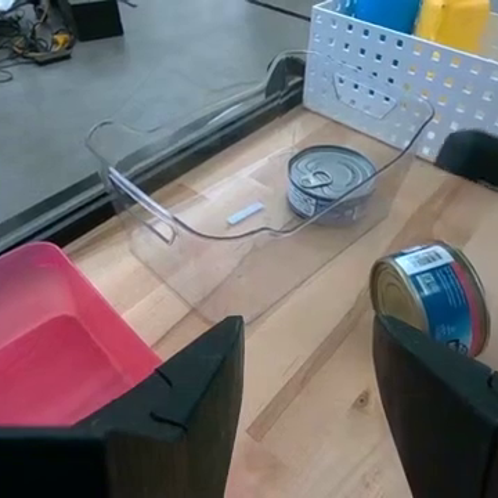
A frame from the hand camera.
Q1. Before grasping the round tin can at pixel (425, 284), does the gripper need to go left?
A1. no

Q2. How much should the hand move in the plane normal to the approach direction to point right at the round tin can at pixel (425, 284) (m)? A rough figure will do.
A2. right by 0.08 metres; down by 0.06 metres

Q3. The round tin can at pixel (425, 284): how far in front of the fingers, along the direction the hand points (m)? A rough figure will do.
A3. 0.15 metres

